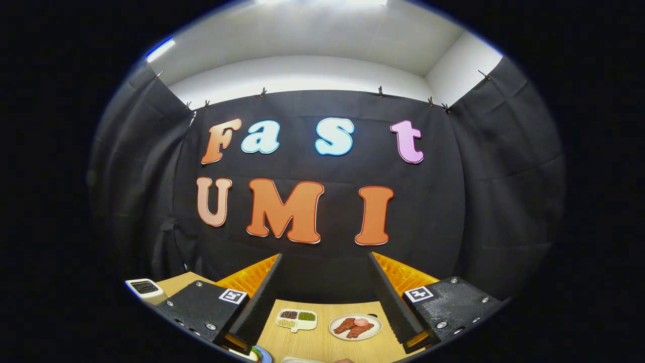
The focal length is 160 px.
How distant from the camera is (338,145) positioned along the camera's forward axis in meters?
0.732

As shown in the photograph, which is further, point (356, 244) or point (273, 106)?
point (273, 106)

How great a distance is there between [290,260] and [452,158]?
3.273 ft

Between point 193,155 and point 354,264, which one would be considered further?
point 193,155

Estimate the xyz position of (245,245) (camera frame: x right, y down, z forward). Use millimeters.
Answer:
(-394, 317, 681)

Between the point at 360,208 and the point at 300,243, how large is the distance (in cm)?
31.1

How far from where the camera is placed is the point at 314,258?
658mm

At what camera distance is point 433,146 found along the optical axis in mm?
720

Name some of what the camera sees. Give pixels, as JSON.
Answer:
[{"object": "white toaster", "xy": [143, 288]}, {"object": "wooden table", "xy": [323, 343]}, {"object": "small square black-and-white marker tag", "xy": [233, 296]}, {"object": "white divided tray", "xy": [297, 319]}]

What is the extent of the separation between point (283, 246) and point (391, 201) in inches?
20.63

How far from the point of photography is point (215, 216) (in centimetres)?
71.2

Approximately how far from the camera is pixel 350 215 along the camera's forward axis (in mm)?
679

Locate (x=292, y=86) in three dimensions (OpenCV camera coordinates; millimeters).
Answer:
(-239, -792, 910)

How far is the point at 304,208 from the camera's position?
26.99 inches

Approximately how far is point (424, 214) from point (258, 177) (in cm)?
80.2

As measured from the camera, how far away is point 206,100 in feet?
3.043

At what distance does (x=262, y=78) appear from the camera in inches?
37.29
